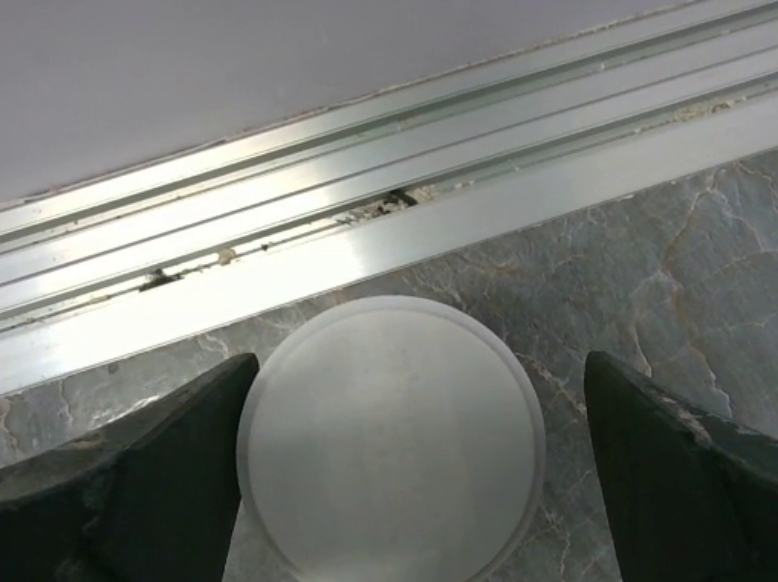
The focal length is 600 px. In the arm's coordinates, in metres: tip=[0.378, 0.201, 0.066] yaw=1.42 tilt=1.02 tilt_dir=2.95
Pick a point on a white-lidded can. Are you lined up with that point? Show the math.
White-lidded can: at (390, 452)
Spot straight below the gripper: (420, 367)
Error right in the picture ~ -0.007 m
Error up in the picture ~ -0.018 m
Picture right, in the arm's axes = (cos(yaw), sin(yaw)) = (cos(1.42), sin(1.42)) = (0.150, 0.989)
Picture up, in the arm's axes = (-sin(yaw), cos(yaw)) = (-0.989, 0.150)
Move = error right * picture right + error up * picture up = -0.007 * (0.150, 0.989) + (-0.018) * (-0.989, 0.150) = (0.017, -0.010) m
Goal = tip + move = (0.378, 0.201) + (0.017, -0.010) = (0.395, 0.191) m
Distance to move = sqrt(0.017**2 + (-0.010)**2) = 0.01972 m
Lined up (within 0.02 m)? 0.01972 < 0.02, so yes
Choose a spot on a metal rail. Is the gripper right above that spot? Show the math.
Metal rail: at (390, 229)
Spot straight below the gripper: (420, 367)
Error right in the picture ~ -0.007 m
Error up in the picture ~ 0.051 m
Picture right, in the arm's axes = (cos(yaw), sin(yaw)) = (cos(1.42), sin(1.42)) = (0.150, 0.989)
Picture up, in the arm's axes = (-sin(yaw), cos(yaw)) = (-0.989, 0.150)
Move = error right * picture right + error up * picture up = -0.007 * (0.150, 0.989) + 0.051 * (-0.989, 0.150) = (-0.051, 0.001) m
Goal = tip + move = (0.378, 0.201) + (-0.051, 0.001) = (0.327, 0.202) m
Distance to move = sqrt((-0.051)**2 + 0.001**2) = 0.051 m
Lined up (within 0.02 m)? 0.051 >= 0.02, so no
